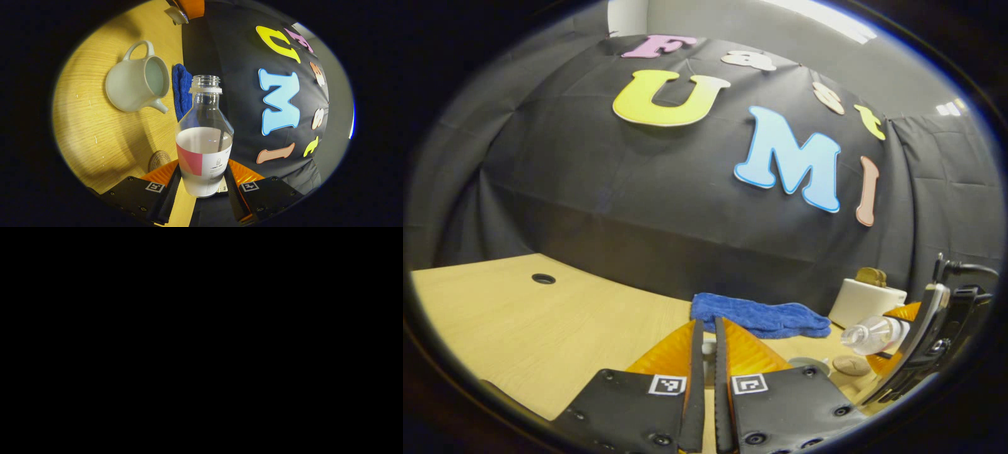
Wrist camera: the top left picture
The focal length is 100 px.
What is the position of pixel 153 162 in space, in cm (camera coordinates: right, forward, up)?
(-9.1, 15.1, -9.7)

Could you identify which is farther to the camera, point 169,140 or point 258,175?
point 169,140

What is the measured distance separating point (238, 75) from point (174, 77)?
26.5cm

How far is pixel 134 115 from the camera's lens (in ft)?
0.448

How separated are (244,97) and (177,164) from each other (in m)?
0.399

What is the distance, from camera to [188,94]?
0.340m

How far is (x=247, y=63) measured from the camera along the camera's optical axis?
35.5cm

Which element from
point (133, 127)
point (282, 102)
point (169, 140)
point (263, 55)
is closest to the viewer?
point (133, 127)

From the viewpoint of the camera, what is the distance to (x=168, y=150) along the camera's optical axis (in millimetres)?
223

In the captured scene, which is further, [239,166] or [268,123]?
[268,123]

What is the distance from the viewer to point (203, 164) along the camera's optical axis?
79mm

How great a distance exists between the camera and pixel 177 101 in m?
0.290

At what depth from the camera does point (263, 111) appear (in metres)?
0.413

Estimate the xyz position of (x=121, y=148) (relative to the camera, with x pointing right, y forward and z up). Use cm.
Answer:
(-11.1, 9.8, -5.1)

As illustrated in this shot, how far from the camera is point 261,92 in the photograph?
387 mm

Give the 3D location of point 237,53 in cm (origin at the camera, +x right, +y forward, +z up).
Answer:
(15.8, 34.6, 32.3)

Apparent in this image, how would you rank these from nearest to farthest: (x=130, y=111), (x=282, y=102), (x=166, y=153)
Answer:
(x=130, y=111)
(x=166, y=153)
(x=282, y=102)

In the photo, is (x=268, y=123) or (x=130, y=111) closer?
(x=130, y=111)

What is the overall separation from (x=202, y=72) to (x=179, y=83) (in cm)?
16.6

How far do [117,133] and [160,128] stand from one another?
0.116 m

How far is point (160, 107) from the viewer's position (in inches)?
4.78

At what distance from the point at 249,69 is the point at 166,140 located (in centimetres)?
44.1

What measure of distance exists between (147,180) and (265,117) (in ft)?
1.669
